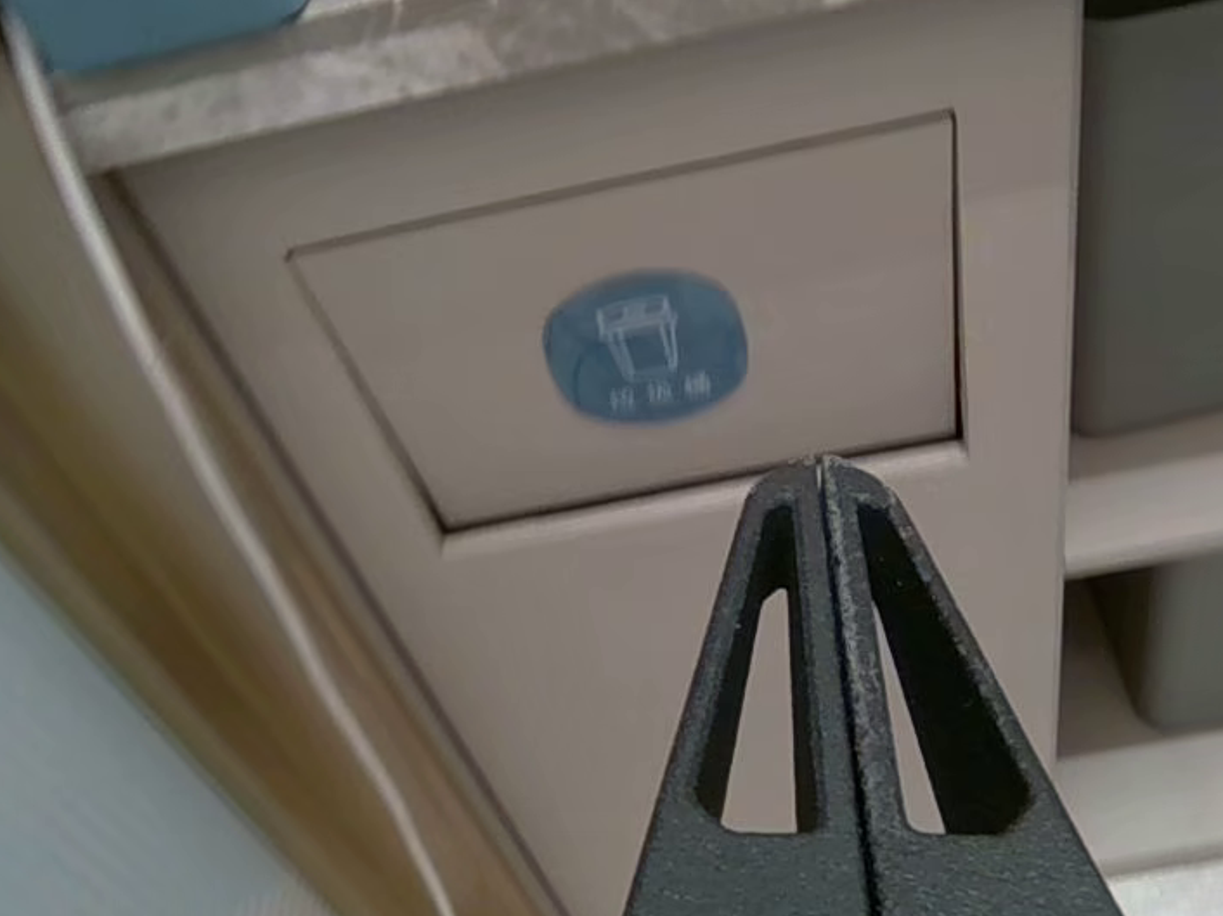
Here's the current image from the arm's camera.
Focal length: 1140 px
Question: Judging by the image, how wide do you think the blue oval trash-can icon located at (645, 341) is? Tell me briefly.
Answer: The width of the blue oval trash-can icon located at (645, 341) is 10.0 centimetres.

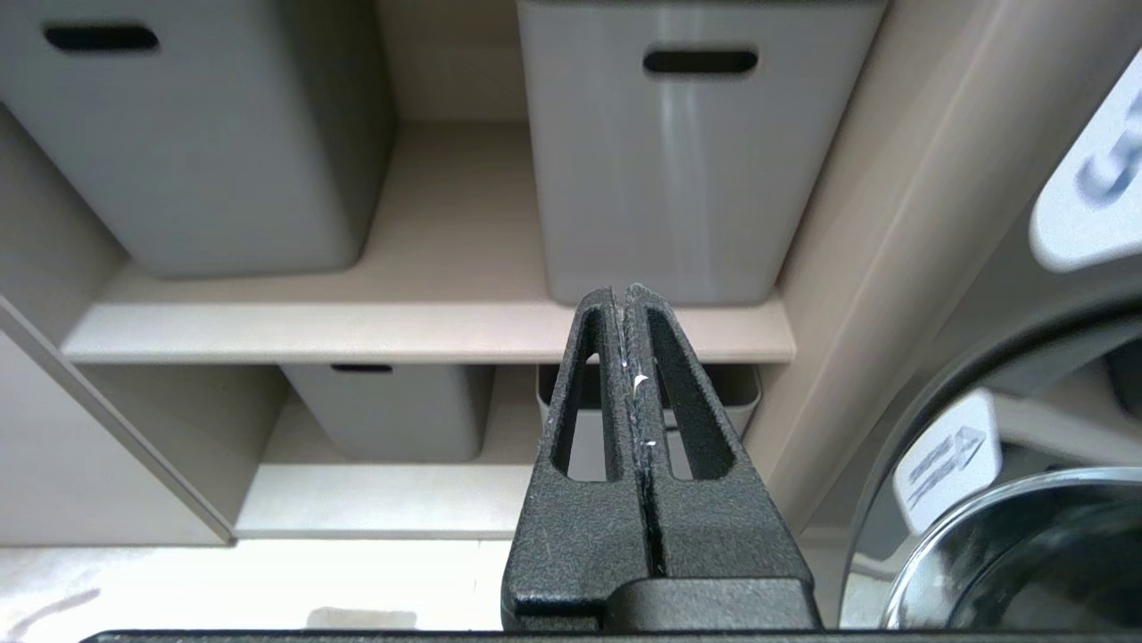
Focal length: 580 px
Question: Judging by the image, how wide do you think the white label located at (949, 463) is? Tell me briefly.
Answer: The width of the white label located at (949, 463) is 4.5 centimetres.

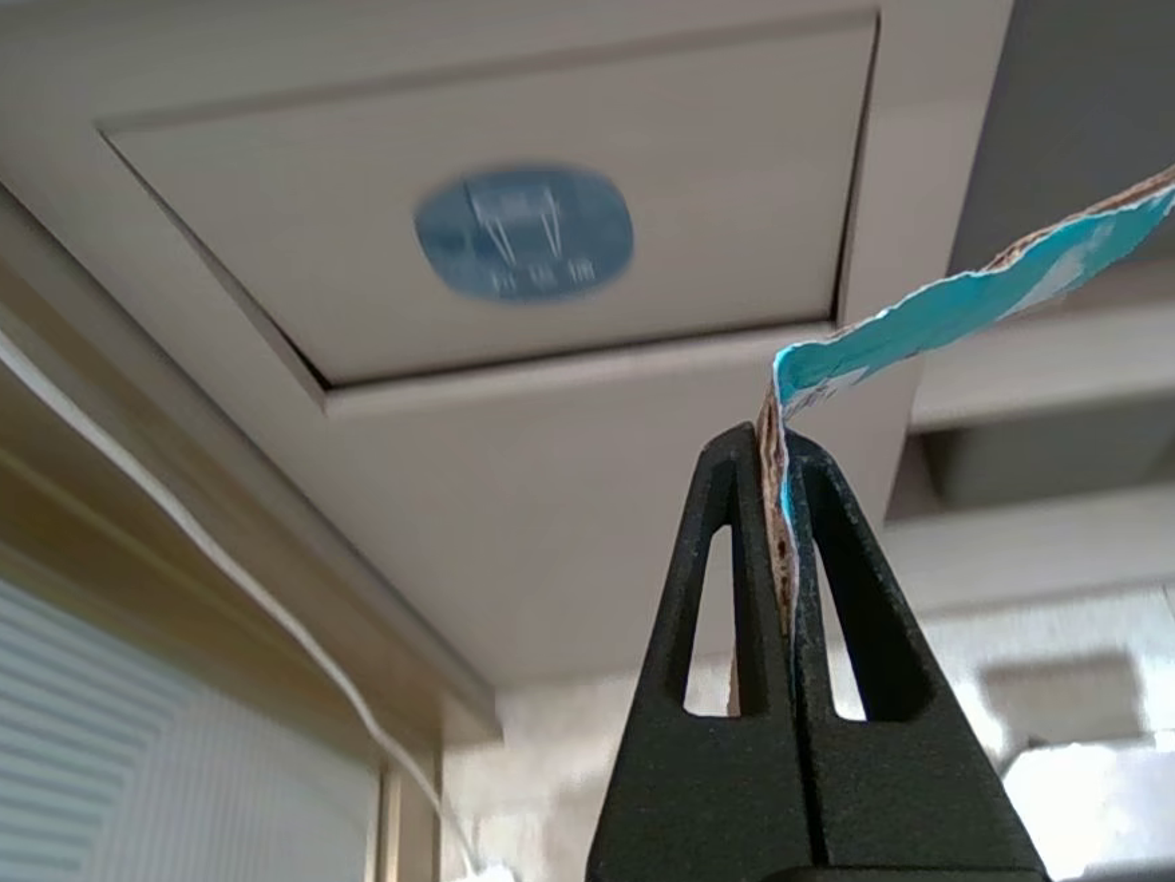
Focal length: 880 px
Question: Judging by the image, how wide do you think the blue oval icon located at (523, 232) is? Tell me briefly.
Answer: The width of the blue oval icon located at (523, 232) is 9.8 centimetres.

